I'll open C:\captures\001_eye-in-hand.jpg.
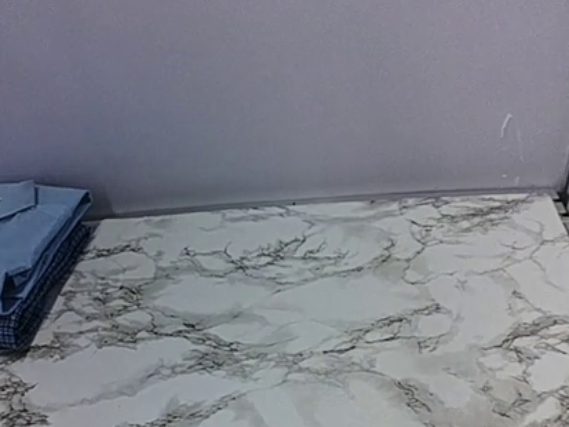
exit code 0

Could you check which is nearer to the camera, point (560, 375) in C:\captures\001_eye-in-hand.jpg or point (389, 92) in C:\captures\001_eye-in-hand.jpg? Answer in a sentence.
Comparing point (560, 375) in C:\captures\001_eye-in-hand.jpg and point (389, 92) in C:\captures\001_eye-in-hand.jpg, the smaller distance from the camera belongs to point (560, 375) in C:\captures\001_eye-in-hand.jpg.
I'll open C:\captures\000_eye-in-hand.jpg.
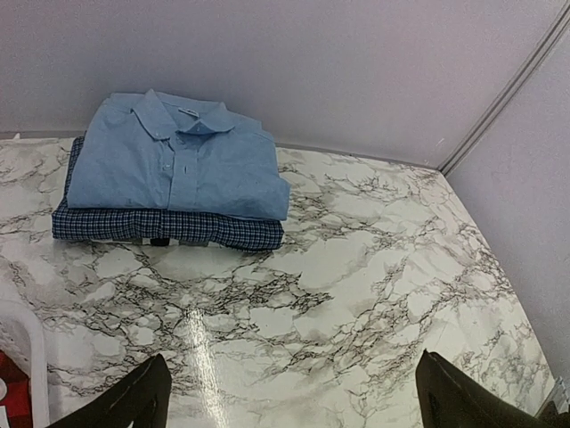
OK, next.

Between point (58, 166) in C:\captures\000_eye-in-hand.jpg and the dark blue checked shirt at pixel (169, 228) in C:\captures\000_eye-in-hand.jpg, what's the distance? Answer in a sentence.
The segment joining point (58, 166) in C:\captures\000_eye-in-hand.jpg and the dark blue checked shirt at pixel (169, 228) in C:\captures\000_eye-in-hand.jpg has a length of 0.245 meters.
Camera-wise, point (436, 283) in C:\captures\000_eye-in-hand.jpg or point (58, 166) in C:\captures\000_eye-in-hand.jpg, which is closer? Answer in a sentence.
The nearer to the camera, of point (436, 283) in C:\captures\000_eye-in-hand.jpg and point (58, 166) in C:\captures\000_eye-in-hand.jpg, is point (58, 166) in C:\captures\000_eye-in-hand.jpg.
